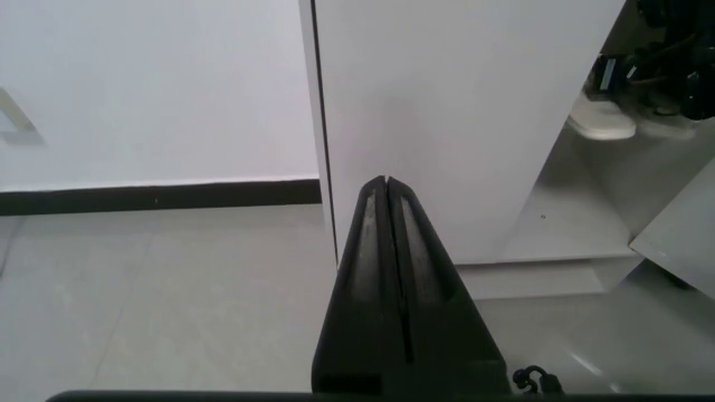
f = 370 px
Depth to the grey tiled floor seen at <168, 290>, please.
That's 61.9 centimetres.

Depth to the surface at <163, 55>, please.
That's 51.3 centimetres.

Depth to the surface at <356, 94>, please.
That's 29.8 centimetres.

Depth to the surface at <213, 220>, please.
That's 70.7 centimetres.

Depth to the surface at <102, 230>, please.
That's 69.3 centimetres.

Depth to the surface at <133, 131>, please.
That's 60.0 centimetres.

